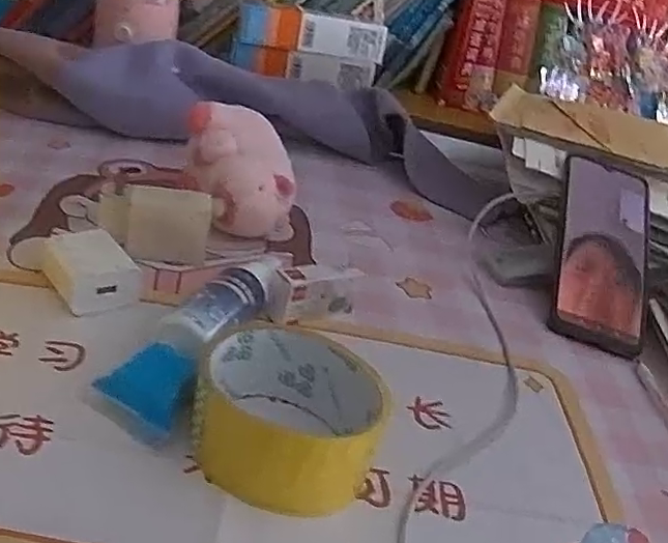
distance between the cream block at pixel x=166, y=223 and the pink pig toy at pixel x=245, y=165 - 74 millimeters.
camera range gap the spot at pixel x=570, y=30 over the white charger at pixel x=90, y=270 - 360 millimeters.
camera range to the pink pig toy at pixel x=245, y=165 - 514 millimeters.
the cream block at pixel x=166, y=223 camera depth - 473 millimeters.
front-most of the purple garment at pixel x=152, y=82, the phone at pixel x=601, y=252 - The phone.
